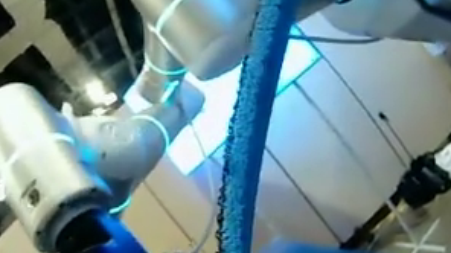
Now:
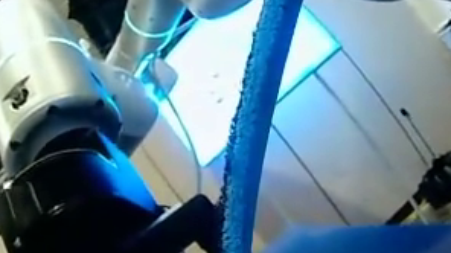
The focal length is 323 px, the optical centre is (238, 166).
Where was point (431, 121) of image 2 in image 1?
[409, 123]
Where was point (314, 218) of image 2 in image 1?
[297, 223]
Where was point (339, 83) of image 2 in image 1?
[319, 91]
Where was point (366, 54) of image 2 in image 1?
[347, 60]
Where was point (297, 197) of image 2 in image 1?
[279, 202]
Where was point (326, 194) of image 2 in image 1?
[306, 197]
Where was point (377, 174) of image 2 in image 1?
[355, 177]
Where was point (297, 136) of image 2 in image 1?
[279, 144]
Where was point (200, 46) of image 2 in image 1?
hidden
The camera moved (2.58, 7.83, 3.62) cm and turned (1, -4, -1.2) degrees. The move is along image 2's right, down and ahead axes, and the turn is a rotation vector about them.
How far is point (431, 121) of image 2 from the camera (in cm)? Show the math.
Same point in image 1: (409, 123)
Lens distortion: too large to triangulate
Depth by eye ≈ 218.6 cm
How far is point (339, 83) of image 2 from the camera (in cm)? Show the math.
Same point in image 1: (319, 91)
Lens distortion: too large to triangulate
Depth by eye ≈ 224.2 cm
